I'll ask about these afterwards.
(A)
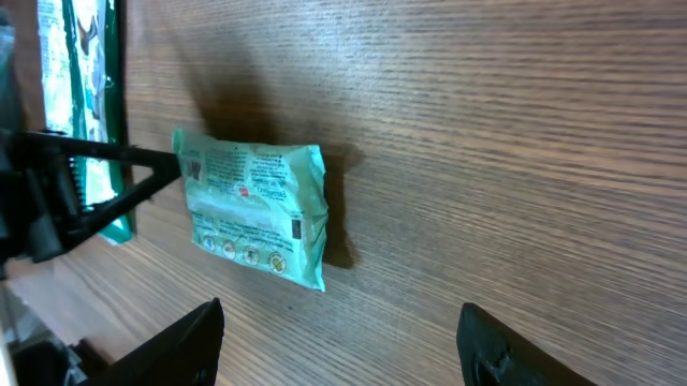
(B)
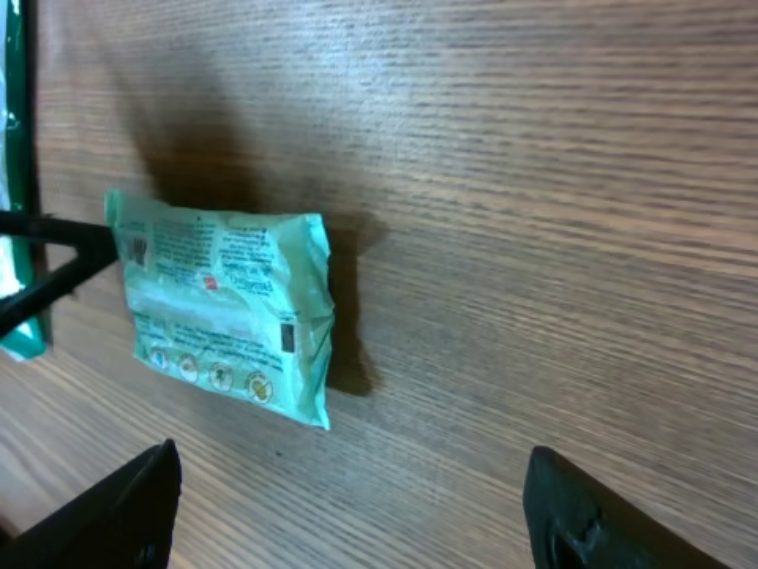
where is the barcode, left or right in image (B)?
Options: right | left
left
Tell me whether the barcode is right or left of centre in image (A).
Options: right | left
left
